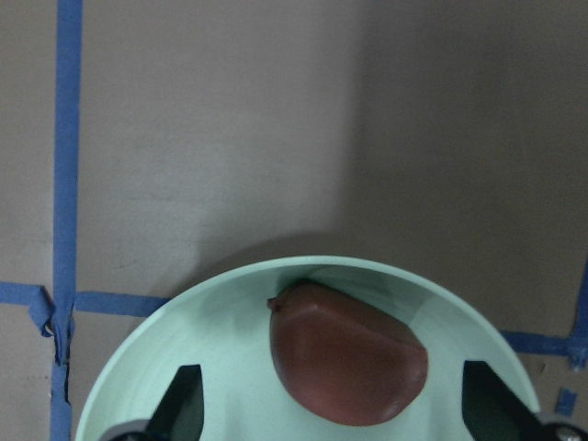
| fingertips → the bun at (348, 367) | 1.1 cm |
